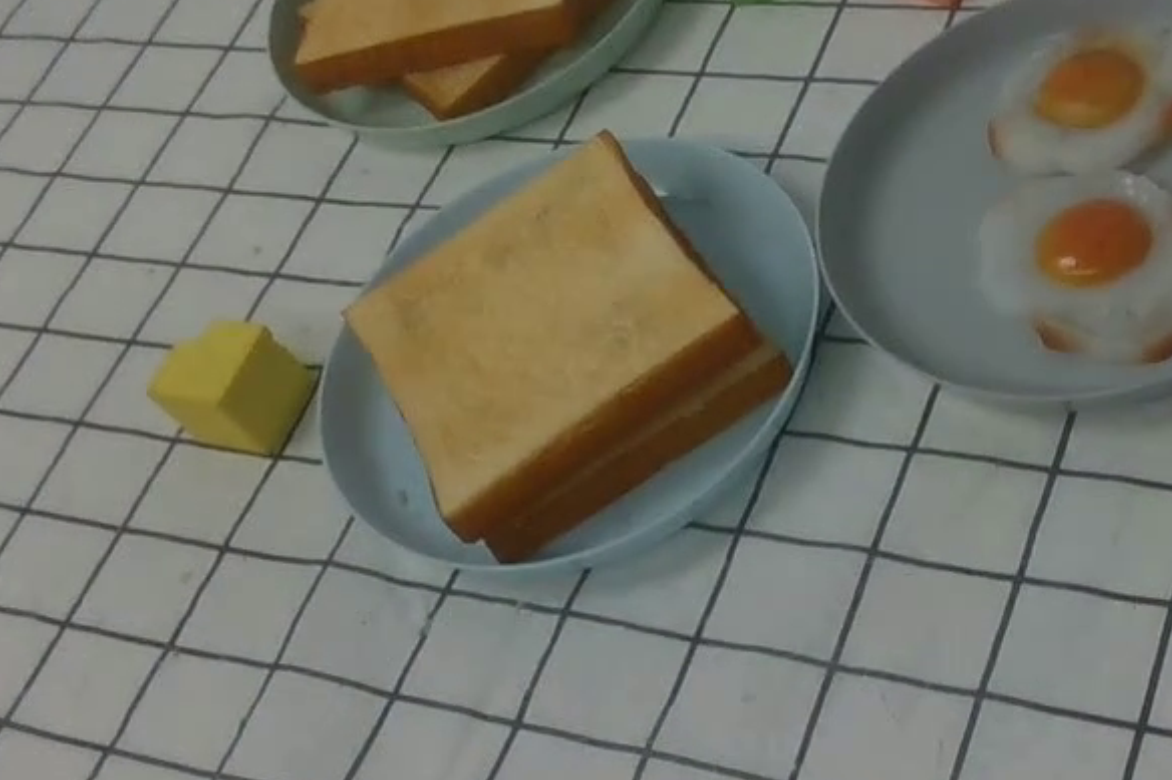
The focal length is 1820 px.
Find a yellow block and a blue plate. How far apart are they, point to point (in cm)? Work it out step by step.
Yellow block: at (231, 385), depth ≈ 64.5 cm
Blue plate: at (739, 219), depth ≈ 66.0 cm
Gap in the image plane ≈ 18.9 cm
Depth gap = 66.0 - 64.5 = 1.5 cm
Distance = √(gap in the image plane² + depth gap²) = √(18.9² + 1.5²) = 19.0 cm
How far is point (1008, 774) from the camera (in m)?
0.517
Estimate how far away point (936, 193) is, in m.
0.646
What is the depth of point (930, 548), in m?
0.567
